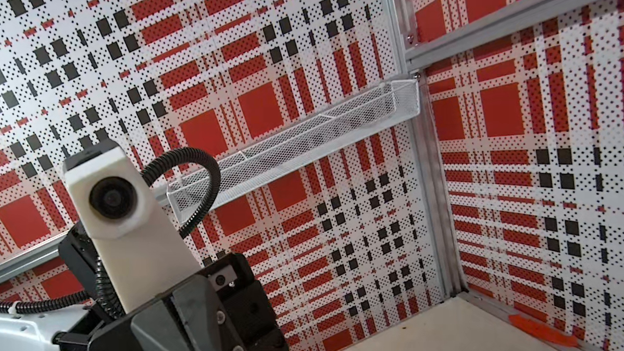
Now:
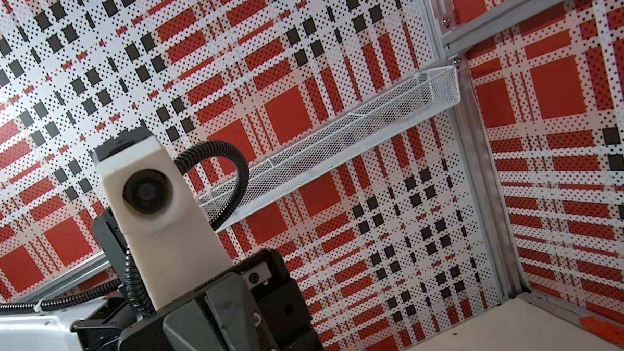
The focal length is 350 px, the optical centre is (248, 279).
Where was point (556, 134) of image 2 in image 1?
[498, 151]
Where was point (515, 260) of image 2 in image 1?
[457, 263]
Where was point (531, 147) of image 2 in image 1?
[476, 161]
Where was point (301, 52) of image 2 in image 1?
[276, 50]
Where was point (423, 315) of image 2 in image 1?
[376, 310]
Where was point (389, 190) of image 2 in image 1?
[352, 191]
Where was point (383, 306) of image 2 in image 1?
[341, 301]
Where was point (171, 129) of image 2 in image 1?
[142, 112]
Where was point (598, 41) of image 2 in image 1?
[537, 72]
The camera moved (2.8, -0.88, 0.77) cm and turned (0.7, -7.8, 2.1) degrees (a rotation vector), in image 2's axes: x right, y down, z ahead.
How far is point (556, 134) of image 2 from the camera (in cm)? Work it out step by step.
In image 1: (498, 151)
Lens distortion: small, but non-square pixels can throw off triangulation
Estimated depth ≈ 50.8 cm
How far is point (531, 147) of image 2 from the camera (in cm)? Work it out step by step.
In image 1: (476, 161)
Lens distortion: small, but non-square pixels can throw off triangulation
Estimated depth ≈ 55.9 cm
